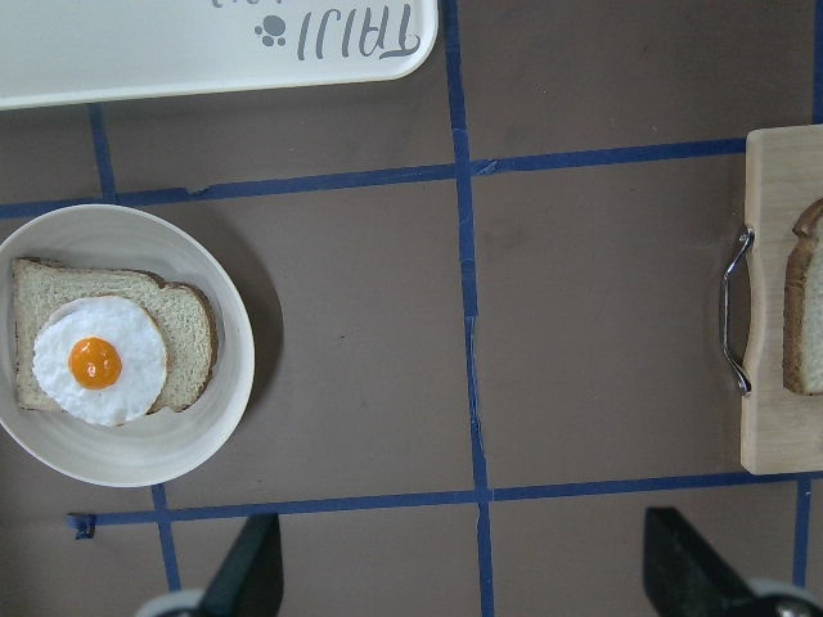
side offset from the jaws to the plate at pixel (149, 450) (metres; count right as positive)	-0.206
the bread at pixel (804, 269) left or right of hand	right
the fried egg L/R of the fingertips	left
Up or down in image to aim the jaws at the bread at pixel (804, 269)	up
required vertical fingertip shift to the fried egg, wrist frame (metres; use signs: + is up)	0.004
remaining stroke from the jaw tips to the plate at pixel (149, 450) (metres)	0.269
